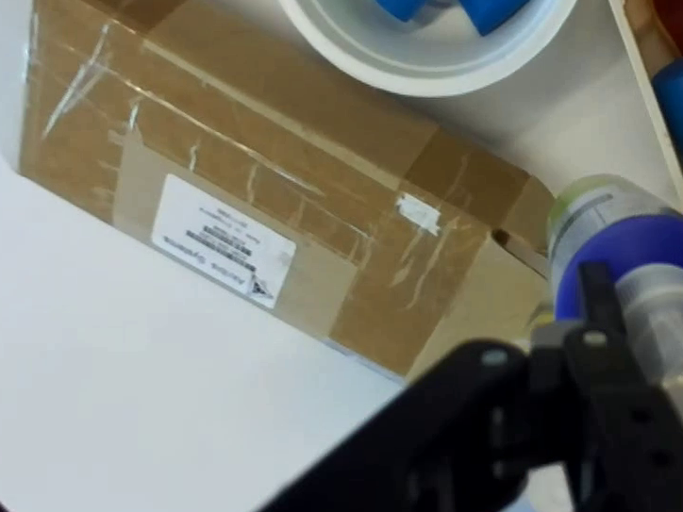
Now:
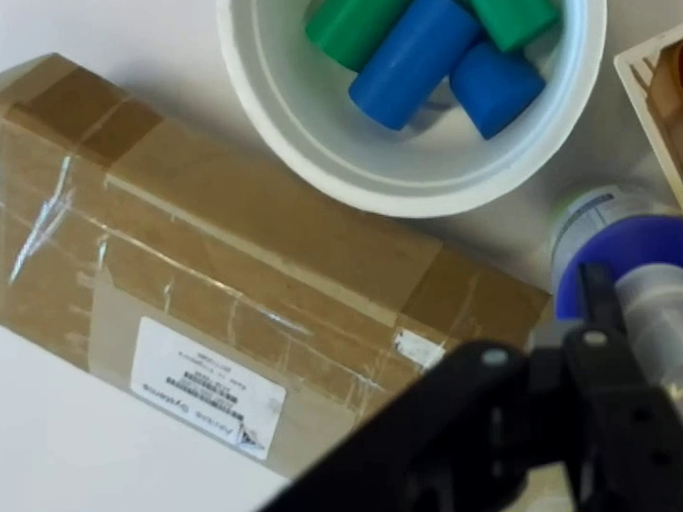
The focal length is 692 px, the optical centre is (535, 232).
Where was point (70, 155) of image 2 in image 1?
[110, 20]
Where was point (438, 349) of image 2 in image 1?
[435, 211]
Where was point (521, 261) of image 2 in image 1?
[507, 146]
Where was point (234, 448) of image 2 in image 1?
[244, 297]
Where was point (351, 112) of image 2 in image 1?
[364, 2]
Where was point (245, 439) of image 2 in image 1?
[256, 289]
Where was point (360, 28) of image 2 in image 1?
out of view
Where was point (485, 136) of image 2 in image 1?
[481, 32]
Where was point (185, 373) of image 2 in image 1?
[204, 227]
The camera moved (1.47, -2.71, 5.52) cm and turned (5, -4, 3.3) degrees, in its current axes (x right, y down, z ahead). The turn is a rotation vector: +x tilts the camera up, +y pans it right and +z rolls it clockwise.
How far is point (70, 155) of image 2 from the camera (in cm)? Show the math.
Same point in image 1: (110, 20)
Lens distortion: small
With the camera's turn undone = (110, 20) rotated by (-5, 4, -3.3) degrees = (173, 113)
Shift in x = 173 - 70 = 103 px
Pixels from centre = 173 - 535 = -362 px
Depth = (focal length · move right - pixels from centre · move ahead) / shift = (692 · 1.47 - (-362) · 5.52) / 103 = (1017.24 - (-1998.24)) / 103 = 3015.48 / 103 = 29.3 cm
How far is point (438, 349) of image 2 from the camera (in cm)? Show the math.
Same point in image 1: (435, 211)
Lens distortion: small
With the camera's turn undone = (435, 211) rotated by (-5, 4, -3.3) degrees = (484, 276)
Shift in y = 276 - 349 = -73 px
Pixels from centre = 276 - 232 = 44 px
Depth = (focal length · move down - pixels from centre · move ahead) / shift = (692 · (-2.71) - 44 · 5.52) / (-73) = (-1875.32 - 242.88) / (-73) = -2118.2 / (-73) = 29.0 cm
